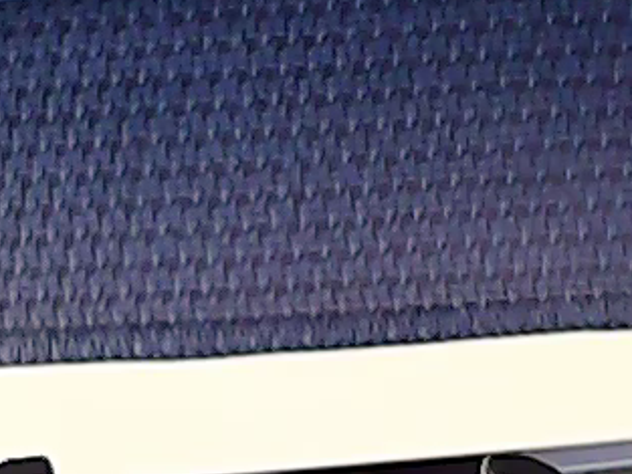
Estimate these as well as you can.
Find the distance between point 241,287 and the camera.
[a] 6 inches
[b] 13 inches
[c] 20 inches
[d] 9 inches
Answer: [b] 13 inches
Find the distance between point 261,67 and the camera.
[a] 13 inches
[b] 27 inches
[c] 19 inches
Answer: [a] 13 inches
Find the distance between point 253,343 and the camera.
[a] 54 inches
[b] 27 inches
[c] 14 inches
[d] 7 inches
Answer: [c] 14 inches
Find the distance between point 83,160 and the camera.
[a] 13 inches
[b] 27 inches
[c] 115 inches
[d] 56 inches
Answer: [a] 13 inches
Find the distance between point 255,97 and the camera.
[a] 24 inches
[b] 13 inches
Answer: [b] 13 inches
